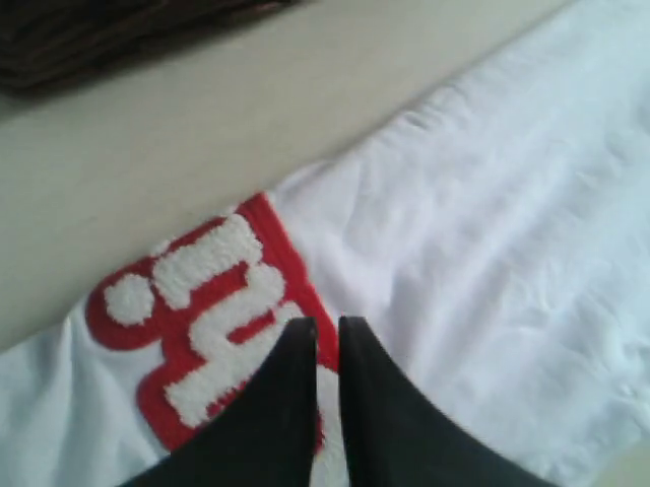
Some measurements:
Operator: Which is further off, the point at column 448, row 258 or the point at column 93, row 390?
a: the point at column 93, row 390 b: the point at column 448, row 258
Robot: b
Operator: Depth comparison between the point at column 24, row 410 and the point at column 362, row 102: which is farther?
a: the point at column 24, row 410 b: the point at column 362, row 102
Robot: b
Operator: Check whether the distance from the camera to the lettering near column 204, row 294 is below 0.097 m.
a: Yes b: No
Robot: b
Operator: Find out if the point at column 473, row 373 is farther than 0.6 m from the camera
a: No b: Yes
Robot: a
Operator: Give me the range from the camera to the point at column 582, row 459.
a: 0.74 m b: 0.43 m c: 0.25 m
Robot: c
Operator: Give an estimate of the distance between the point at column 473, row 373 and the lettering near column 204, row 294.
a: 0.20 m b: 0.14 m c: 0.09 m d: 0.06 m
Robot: b
